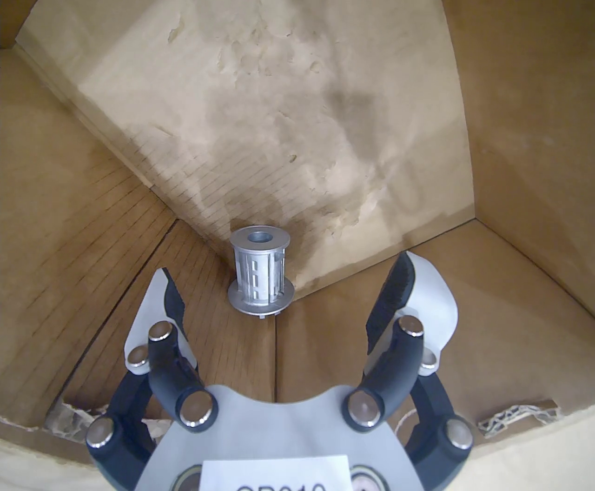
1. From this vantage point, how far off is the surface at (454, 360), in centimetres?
13.7
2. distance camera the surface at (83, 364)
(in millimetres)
89
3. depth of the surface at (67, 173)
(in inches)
4.6
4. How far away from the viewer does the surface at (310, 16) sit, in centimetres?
11.7
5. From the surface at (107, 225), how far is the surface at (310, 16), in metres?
0.165
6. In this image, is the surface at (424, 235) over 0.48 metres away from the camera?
no
